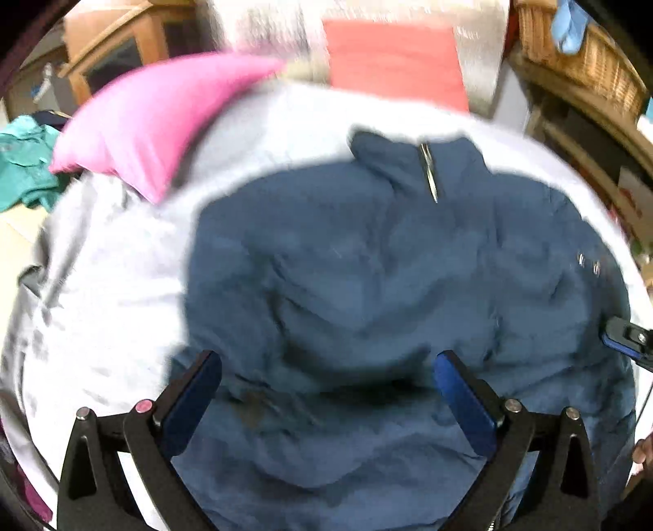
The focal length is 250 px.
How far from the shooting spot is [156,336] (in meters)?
0.189

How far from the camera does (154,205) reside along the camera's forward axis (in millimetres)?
300

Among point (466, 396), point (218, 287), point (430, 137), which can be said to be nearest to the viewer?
point (466, 396)

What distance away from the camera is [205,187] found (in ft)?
1.014

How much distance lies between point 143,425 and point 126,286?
252 millimetres

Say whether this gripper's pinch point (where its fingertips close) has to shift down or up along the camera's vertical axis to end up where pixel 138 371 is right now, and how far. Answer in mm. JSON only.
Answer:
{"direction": "down", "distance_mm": 60}

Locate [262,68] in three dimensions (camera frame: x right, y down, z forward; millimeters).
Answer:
(-126, -423, 357)

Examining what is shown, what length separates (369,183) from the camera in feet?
0.754

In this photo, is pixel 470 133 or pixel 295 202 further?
pixel 470 133

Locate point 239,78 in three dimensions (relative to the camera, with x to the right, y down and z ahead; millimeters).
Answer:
(-158, -371, 330)

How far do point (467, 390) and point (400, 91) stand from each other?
66.4cm

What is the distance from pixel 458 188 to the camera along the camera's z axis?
22.6cm

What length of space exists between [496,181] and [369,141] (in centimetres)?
15.7

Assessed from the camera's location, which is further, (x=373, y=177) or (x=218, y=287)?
(x=373, y=177)

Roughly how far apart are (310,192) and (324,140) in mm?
187

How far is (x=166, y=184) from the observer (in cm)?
28.6

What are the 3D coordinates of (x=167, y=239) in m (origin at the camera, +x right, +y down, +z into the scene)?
(-0.190, -0.049, 0.257)

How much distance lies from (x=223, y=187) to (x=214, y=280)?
18.1cm

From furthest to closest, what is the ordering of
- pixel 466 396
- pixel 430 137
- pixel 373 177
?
1. pixel 430 137
2. pixel 373 177
3. pixel 466 396

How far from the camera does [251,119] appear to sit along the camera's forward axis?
1.163 feet

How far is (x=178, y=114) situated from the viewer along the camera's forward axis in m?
0.268

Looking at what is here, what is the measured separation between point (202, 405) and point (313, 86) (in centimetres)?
58.7

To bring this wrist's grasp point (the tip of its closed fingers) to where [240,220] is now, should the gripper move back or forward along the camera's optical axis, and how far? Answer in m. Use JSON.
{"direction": "forward", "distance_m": 0.078}

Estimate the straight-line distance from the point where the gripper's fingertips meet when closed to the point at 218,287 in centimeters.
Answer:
10.4

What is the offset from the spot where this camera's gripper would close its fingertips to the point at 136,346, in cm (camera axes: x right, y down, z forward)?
(-17.9, 2.9, 5.2)

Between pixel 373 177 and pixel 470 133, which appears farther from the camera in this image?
pixel 470 133

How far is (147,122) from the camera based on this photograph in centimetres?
23.4
